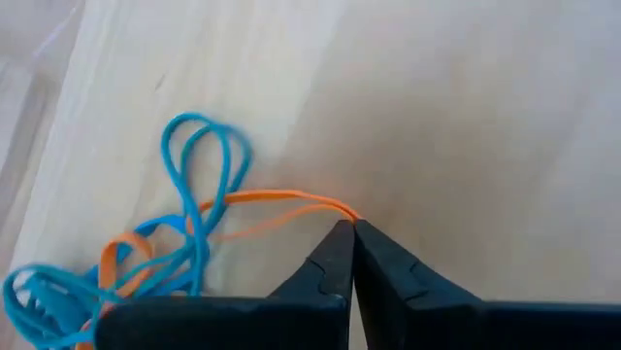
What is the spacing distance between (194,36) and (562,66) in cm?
13.1

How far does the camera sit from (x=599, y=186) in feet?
0.367

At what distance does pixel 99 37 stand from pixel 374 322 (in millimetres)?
137

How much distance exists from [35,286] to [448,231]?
17.1 centimetres

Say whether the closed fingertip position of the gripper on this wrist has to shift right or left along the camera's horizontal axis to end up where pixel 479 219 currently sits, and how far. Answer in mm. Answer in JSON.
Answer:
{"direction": "right", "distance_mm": 52}

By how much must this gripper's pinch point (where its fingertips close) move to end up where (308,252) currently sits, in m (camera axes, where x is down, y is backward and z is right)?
(0.011, -0.019, -0.012)

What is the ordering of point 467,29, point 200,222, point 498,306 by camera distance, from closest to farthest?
point 498,306 < point 467,29 < point 200,222

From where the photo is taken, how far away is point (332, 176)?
0.401ft

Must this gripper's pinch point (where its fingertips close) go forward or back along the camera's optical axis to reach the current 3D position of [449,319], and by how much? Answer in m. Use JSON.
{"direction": "back", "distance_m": 0.070}

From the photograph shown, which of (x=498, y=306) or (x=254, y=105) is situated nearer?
(x=498, y=306)

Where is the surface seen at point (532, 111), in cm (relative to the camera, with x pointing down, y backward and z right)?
(-2.4, -11.0, 7.7)

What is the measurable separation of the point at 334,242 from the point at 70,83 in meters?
0.123

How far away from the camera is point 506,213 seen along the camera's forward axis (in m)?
0.115

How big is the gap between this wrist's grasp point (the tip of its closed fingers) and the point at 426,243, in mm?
36

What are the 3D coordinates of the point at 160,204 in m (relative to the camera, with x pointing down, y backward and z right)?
(0.011, -0.130, -0.064)

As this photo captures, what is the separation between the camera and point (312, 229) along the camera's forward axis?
0.127 meters

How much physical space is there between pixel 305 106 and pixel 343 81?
1.7 centimetres

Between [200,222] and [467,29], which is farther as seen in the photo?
[200,222]

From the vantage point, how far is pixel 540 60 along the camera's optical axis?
10.8cm

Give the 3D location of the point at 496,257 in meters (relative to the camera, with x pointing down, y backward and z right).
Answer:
(0.030, -0.119, 0.070)

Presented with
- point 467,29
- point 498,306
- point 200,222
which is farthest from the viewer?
point 200,222

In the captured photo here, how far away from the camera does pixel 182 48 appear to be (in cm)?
11.8

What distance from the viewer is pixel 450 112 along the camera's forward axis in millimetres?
113

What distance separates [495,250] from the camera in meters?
0.119

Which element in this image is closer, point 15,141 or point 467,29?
point 467,29

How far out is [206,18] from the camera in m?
0.115
